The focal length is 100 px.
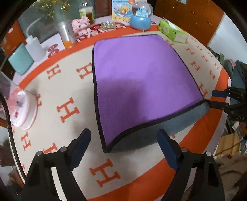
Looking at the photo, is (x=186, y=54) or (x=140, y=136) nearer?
(x=140, y=136)

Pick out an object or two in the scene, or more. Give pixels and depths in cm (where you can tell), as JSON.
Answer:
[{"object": "table", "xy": [108, 184], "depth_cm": 12.9}, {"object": "domed jar", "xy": [23, 108]}, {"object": "grey underside", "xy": [177, 121], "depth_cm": 16.8}]

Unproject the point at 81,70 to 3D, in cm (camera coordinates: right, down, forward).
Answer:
(-11.0, -8.9, 22.1)

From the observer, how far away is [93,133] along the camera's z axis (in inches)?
6.52

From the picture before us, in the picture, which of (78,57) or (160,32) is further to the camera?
(160,32)

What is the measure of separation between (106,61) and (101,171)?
250 millimetres

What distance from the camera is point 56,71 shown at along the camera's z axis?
22.0cm

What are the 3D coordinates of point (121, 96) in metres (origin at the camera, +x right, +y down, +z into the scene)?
(-0.003, -0.017, 0.192)

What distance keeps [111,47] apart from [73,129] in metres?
0.25

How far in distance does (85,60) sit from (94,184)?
0.987 ft

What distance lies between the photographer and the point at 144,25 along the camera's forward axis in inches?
12.10

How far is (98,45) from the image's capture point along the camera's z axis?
0.25 m

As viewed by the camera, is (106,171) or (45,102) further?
(45,102)

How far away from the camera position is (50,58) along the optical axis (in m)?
0.25

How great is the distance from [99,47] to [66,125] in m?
0.24

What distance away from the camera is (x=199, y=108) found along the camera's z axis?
0.17 meters

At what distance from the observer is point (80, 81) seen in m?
0.21

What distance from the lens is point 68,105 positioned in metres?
0.18
